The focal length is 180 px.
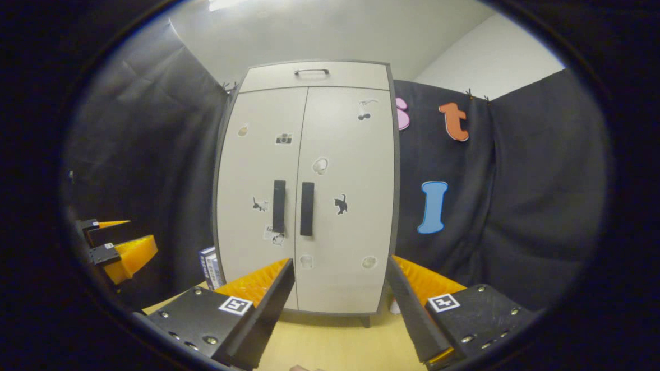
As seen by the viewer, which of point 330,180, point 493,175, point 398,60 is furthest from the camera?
point 398,60

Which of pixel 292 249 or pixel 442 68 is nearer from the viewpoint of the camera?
pixel 292 249

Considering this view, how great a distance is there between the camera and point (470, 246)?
802 millimetres

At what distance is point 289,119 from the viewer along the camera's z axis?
482 mm

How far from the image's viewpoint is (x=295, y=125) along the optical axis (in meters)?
0.48

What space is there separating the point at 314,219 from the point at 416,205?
2.214 ft

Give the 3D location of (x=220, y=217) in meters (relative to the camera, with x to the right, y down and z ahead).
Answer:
(-0.332, 0.108, 0.464)

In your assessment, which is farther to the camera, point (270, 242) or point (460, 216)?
point (460, 216)

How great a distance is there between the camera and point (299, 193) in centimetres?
46.7

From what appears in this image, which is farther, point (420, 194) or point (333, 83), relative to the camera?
point (420, 194)

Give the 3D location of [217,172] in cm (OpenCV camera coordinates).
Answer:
(-34.2, -4.2, 46.6)

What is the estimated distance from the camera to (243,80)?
1.605 ft

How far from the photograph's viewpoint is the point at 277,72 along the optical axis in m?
0.50

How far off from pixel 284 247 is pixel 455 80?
199.7 centimetres

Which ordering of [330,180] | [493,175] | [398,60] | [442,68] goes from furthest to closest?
[398,60] > [442,68] > [493,175] > [330,180]

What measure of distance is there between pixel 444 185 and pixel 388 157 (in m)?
0.64

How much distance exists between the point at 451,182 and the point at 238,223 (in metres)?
1.04

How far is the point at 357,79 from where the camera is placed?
47.9 centimetres

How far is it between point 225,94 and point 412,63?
2.25 metres

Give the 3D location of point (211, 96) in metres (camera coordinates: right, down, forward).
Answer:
(-0.750, -0.624, 0.809)

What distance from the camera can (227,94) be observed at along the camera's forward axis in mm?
996

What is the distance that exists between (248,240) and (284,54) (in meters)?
2.31

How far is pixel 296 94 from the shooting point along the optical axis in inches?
19.17
